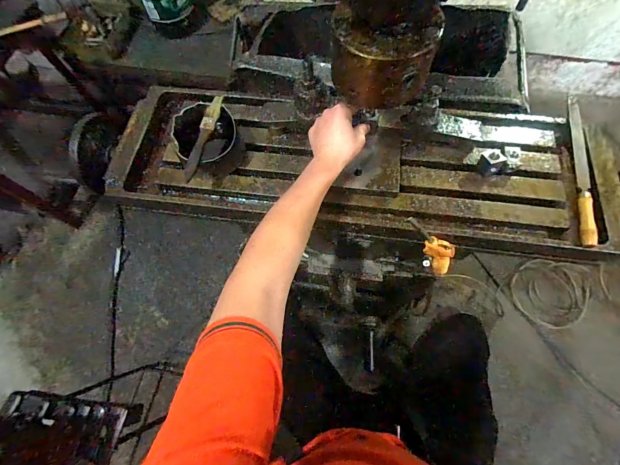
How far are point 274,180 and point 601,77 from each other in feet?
6.484

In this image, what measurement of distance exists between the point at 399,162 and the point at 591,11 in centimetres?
157.5

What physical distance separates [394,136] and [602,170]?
0.335 meters

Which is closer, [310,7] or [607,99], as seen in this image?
[310,7]

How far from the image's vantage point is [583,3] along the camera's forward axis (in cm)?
131.8

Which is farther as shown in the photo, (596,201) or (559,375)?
(559,375)

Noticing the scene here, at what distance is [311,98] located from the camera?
47.0 cm

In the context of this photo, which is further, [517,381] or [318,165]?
[517,381]

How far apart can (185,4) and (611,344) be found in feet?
7.094

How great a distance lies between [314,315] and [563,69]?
1.860m

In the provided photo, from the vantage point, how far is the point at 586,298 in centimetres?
127.0

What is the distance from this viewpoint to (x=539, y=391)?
1.191 metres

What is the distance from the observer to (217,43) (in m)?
1.391

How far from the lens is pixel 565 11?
135.8cm

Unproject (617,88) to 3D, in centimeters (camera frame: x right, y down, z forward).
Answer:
(158.3, -74.4, 162.6)

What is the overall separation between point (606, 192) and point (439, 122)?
281 millimetres

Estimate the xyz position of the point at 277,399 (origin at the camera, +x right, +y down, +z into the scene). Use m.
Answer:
(-0.026, 0.133, 0.251)

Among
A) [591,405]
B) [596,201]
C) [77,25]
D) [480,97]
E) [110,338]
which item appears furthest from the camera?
[77,25]

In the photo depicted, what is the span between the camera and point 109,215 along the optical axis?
17.77 inches

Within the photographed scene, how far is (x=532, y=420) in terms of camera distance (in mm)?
1161

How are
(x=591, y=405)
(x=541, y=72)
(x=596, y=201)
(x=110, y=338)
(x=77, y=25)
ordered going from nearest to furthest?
1. (x=110, y=338)
2. (x=596, y=201)
3. (x=591, y=405)
4. (x=77, y=25)
5. (x=541, y=72)

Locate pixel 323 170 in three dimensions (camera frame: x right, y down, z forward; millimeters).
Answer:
(18, -81, 411)

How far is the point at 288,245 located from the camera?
343mm
